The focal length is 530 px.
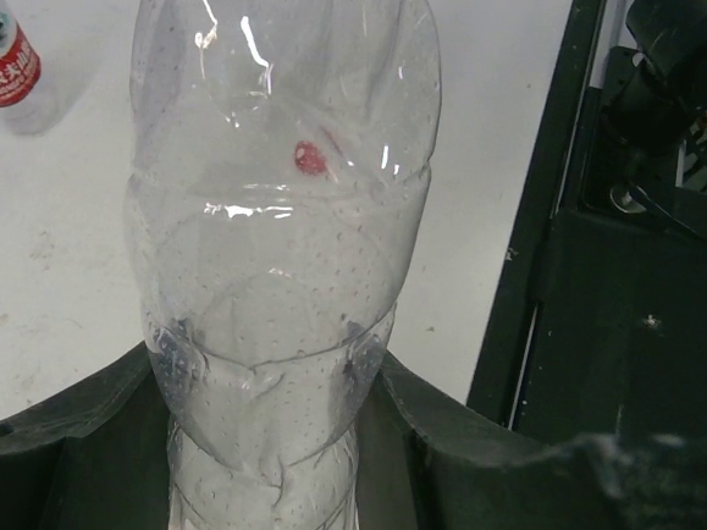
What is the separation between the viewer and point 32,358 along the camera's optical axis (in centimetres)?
36.4

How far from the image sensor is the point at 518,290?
42.7 centimetres

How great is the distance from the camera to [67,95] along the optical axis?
0.484 meters

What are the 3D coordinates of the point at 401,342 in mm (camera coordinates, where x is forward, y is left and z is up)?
(396, -34, -57)

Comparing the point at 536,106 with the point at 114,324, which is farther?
the point at 536,106

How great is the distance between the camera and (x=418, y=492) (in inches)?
2.53

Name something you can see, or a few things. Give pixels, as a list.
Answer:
- bottle [283, 219]

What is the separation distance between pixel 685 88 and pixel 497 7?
0.787ft

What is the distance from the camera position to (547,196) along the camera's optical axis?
0.471m

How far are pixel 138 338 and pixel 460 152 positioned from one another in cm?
31.6

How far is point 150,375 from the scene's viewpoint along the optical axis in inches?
3.92

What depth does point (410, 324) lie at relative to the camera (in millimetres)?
404

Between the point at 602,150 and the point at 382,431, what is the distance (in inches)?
18.53

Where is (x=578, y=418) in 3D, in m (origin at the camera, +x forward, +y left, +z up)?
(0.381, -0.152, -0.105)

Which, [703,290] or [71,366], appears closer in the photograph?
[71,366]

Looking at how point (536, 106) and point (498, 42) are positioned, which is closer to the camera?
point (536, 106)

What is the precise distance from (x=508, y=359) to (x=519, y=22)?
0.365 metres

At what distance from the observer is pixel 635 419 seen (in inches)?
15.06
